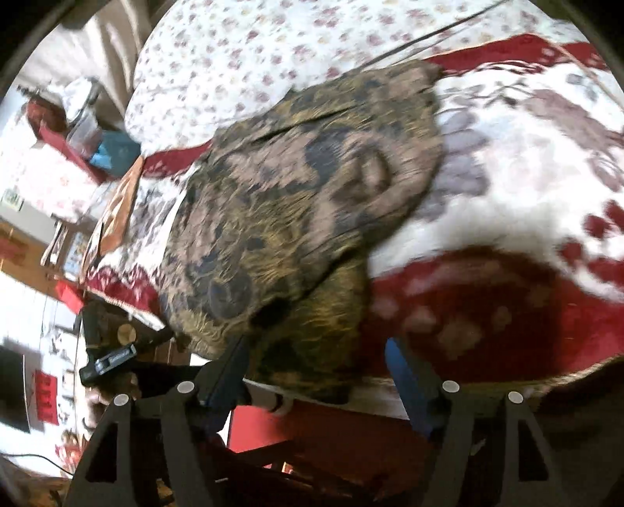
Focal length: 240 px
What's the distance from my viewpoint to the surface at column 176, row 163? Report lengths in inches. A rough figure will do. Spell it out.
Twenty-four inches.
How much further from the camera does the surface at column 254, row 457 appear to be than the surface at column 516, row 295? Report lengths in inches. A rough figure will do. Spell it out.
Eleven inches.
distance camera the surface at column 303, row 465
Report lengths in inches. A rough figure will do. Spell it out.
Sixteen inches.
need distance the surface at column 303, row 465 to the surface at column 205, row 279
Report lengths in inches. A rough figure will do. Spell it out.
Eighteen inches.
